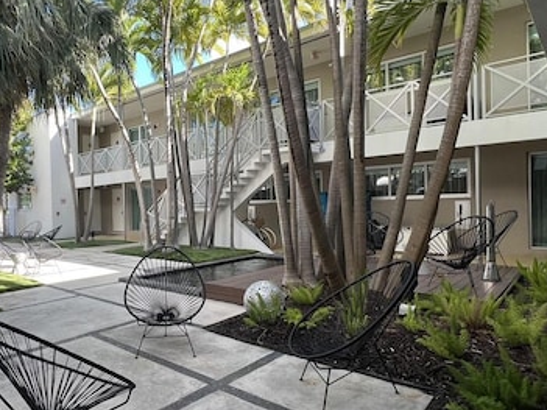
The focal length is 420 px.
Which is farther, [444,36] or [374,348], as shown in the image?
[444,36]

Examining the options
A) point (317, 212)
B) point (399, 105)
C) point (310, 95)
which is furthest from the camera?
point (310, 95)

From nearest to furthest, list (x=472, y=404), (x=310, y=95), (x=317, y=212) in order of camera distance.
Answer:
(x=472, y=404) < (x=317, y=212) < (x=310, y=95)

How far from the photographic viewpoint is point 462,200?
422 inches

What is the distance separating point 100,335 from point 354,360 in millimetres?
2628

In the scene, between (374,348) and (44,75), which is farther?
(44,75)

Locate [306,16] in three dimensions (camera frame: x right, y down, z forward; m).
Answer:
(0.70, -4.79, 11.19)

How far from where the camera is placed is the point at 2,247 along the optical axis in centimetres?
1057

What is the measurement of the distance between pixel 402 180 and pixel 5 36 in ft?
20.2

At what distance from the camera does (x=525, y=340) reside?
4113 mm

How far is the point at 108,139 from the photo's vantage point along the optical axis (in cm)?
1930

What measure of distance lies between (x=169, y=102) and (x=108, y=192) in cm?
968

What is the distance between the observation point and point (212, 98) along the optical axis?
975 centimetres

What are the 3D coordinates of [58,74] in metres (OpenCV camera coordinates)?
(-3.82, -2.33, 6.87)

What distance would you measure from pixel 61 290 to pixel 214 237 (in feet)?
17.0

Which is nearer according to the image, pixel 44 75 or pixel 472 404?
pixel 472 404

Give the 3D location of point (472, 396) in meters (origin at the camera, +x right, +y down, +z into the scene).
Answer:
(1.18, 1.18, 2.88)

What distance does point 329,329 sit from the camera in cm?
439

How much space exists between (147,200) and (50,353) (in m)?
13.9

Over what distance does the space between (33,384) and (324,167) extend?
31.1 ft

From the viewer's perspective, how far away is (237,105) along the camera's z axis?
386 inches

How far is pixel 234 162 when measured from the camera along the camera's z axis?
36.9ft

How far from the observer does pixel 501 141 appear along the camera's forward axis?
28.0ft
